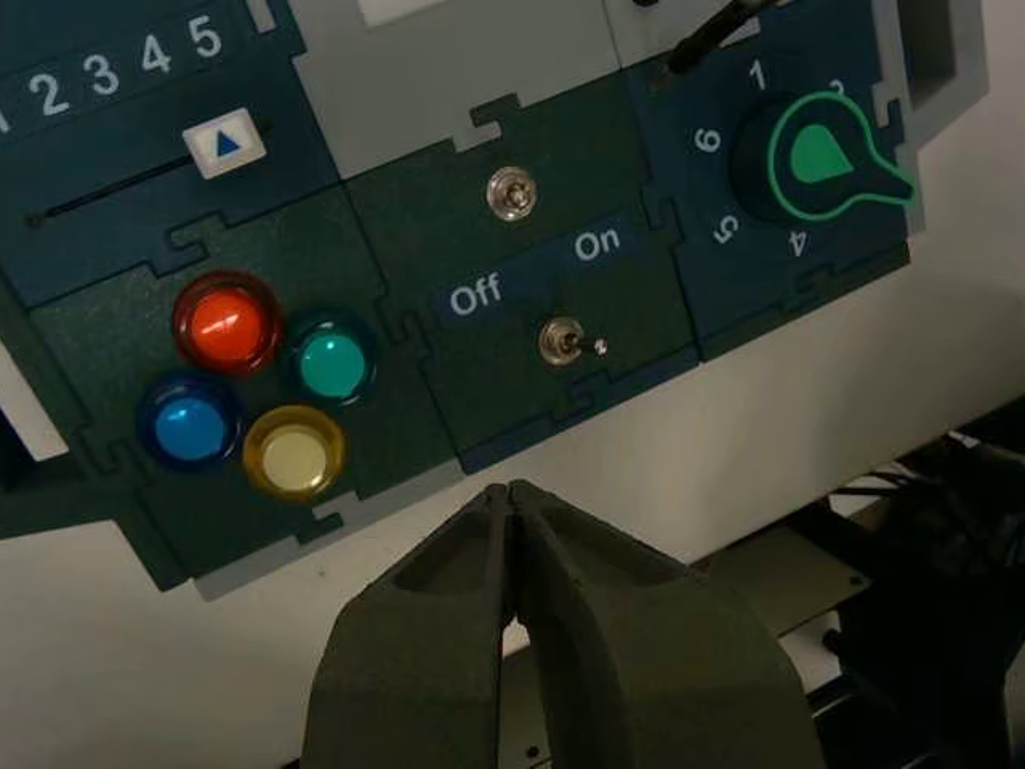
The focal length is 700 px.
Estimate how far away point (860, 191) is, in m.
0.238
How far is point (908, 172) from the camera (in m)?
0.266
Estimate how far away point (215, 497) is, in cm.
22.8
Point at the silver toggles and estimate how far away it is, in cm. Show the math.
Position in the image: (511, 194)
Edges: (511, 167), (511, 221)
Size in the image = 221 - 167 = 54 px
Real size ≈ 1.7 cm
Distance = focal length × real size / size in the image = 700 × 1.7 / 54 = 22.0 cm
